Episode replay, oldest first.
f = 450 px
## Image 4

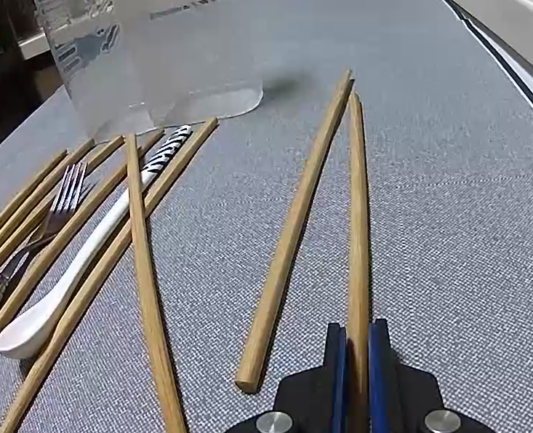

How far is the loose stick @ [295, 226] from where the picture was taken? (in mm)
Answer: About 181 millimetres
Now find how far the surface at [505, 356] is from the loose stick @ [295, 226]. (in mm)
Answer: About 97 millimetres
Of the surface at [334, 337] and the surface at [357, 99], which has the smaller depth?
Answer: The surface at [334, 337]
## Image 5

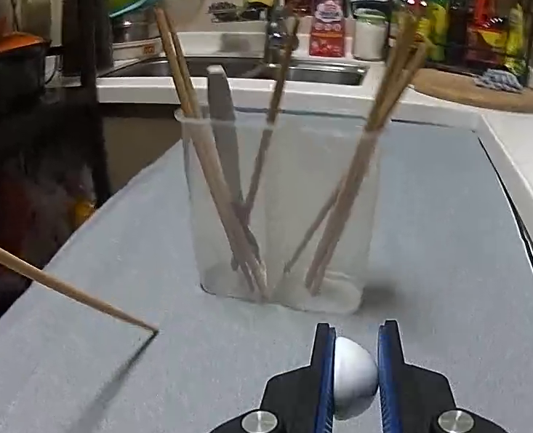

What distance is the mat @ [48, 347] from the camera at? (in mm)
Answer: About 322 millimetres
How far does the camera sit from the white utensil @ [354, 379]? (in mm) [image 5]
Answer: About 112 millimetres
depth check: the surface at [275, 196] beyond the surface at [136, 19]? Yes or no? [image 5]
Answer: No
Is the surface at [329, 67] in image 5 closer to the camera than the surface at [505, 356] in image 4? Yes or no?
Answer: No
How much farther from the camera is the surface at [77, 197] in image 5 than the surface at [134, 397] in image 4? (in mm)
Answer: 910 millimetres
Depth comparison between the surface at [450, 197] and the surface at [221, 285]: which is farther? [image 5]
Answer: The surface at [450, 197]
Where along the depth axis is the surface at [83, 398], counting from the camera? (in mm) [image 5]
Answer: About 279 millimetres
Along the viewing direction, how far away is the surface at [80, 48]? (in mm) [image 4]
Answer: About 284 millimetres
